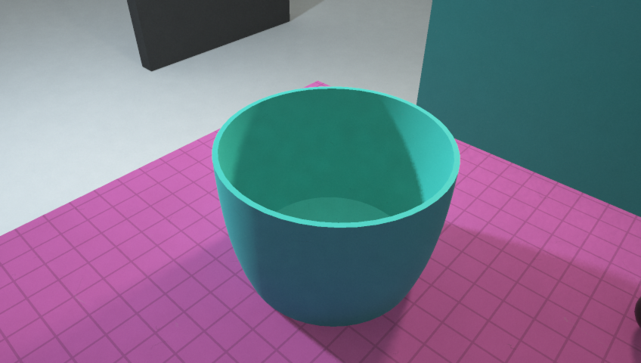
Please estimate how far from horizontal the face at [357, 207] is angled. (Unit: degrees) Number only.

0

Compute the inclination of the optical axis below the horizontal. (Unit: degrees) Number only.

38

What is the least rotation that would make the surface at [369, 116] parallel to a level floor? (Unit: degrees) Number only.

89

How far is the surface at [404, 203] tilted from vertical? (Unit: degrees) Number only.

12

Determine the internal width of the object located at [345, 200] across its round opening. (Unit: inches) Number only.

6

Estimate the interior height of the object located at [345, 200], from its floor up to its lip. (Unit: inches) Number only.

4

